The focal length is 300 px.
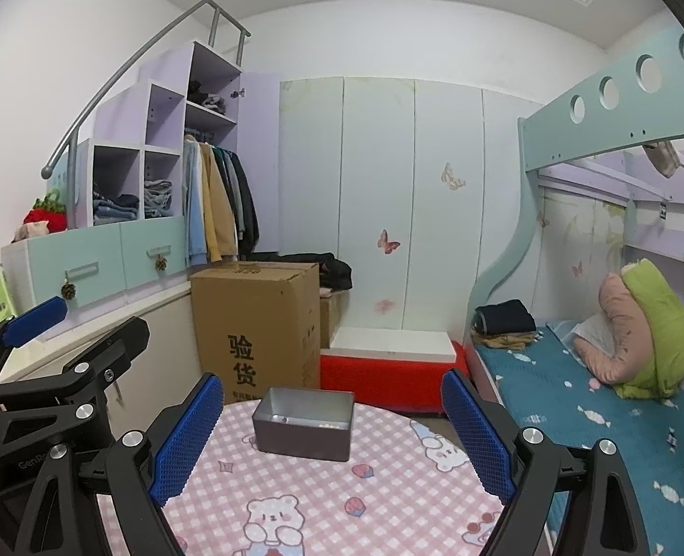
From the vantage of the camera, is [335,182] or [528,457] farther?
[335,182]

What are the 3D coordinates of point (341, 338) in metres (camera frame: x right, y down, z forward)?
(-0.001, 0.325, 1.600)

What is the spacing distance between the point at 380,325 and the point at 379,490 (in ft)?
4.68

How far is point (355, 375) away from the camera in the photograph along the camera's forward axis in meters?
1.42

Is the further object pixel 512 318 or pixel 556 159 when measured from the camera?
pixel 512 318

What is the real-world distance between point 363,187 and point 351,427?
140.8 cm

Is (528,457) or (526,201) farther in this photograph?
(526,201)

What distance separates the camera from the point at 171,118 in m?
1.07

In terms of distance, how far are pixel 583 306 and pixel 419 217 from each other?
124.4cm

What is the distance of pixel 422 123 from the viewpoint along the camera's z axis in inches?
57.38

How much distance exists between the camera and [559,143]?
95.2cm

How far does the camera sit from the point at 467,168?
4.809ft

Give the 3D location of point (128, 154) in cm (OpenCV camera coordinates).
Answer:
(-80.8, -49.0, 85.9)

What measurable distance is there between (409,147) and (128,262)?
1447mm

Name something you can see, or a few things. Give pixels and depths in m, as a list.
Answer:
- tin (303, 430): 0.372 m
- cardboard box (257, 328): 1.041 m
- tabletop (334, 507): 0.297 m

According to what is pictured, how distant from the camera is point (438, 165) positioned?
1.50 meters

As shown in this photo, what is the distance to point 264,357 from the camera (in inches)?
42.00

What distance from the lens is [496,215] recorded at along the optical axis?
1.49 m
